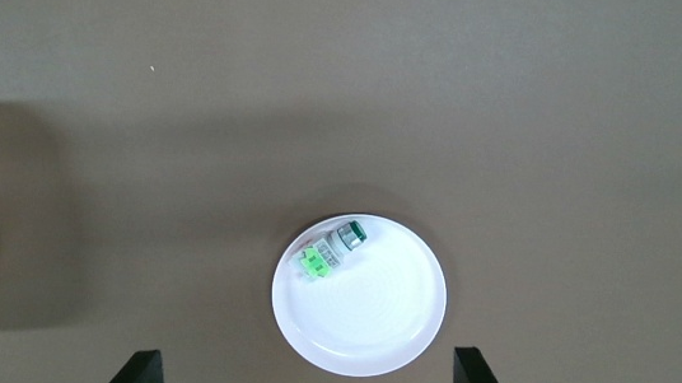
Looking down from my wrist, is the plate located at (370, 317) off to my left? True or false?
false
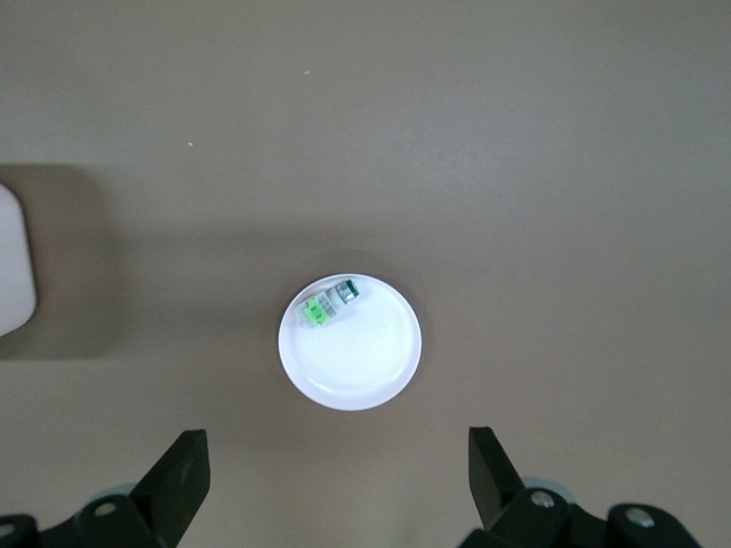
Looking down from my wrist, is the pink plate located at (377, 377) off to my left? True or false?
false
